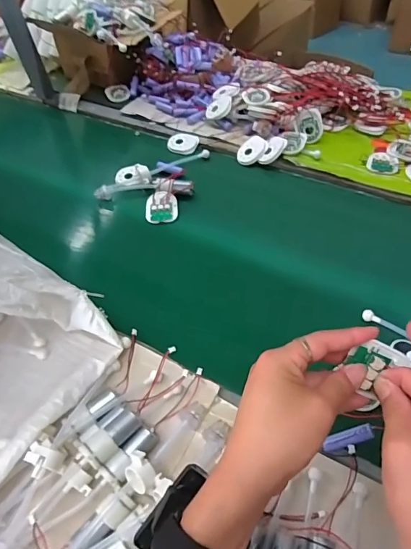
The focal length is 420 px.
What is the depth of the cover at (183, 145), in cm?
79.0
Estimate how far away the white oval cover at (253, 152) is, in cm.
74.5
